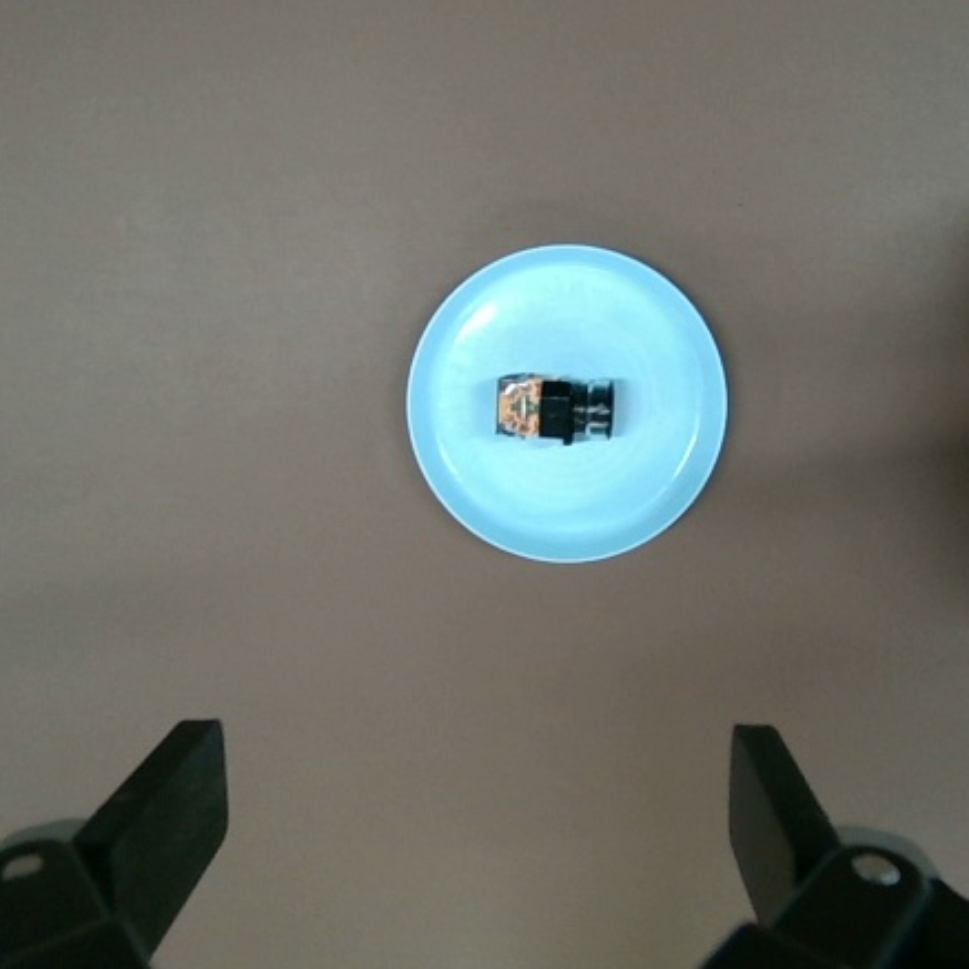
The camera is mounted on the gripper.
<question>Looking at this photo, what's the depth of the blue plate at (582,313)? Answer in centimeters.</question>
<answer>50.1 cm</answer>
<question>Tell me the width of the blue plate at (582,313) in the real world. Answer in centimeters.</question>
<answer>18.7 cm</answer>
